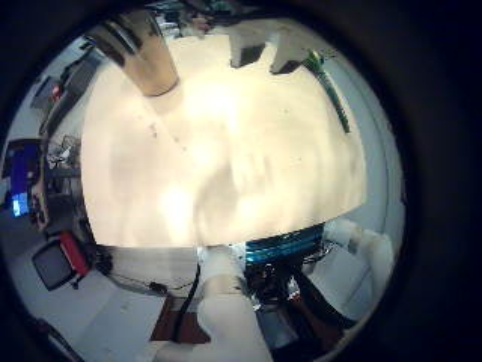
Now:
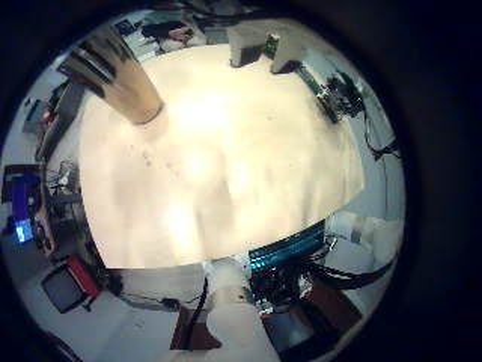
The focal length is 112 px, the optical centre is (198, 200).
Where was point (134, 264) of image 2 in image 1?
[127, 242]
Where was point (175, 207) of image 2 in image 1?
[177, 184]
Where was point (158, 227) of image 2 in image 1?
[157, 203]
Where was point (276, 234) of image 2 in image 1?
[277, 228]
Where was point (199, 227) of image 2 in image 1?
[200, 208]
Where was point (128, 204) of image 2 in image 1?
[128, 177]
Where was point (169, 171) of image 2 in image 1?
[176, 145]
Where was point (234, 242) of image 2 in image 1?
[234, 229]
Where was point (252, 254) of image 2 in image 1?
[248, 246]
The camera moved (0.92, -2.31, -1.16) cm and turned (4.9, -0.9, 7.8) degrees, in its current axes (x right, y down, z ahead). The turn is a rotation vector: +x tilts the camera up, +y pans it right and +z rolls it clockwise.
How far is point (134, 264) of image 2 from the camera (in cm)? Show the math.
Match in image 1: (127, 242)
Lens distortion: too large to triangulate
Depth: about 28.5 cm
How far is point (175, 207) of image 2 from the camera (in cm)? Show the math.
Match in image 1: (177, 184)
Lens distortion: small
With the camera's turn undone = (177, 184) rotated by (-4.9, 0.9, -7.8) degrees = (178, 197)
Shift in y = 197 - 207 = -10 px
Pixels from centre = 197 - 200 = -3 px
Depth = (focal length * move down - pixels from centre * move ahead) / shift = (112 * (-2.31) - (-3) * (-1.16)) / (-10) = (-258.72 - 3.48) / (-10) = -262.2 / (-10) = 26.2 cm
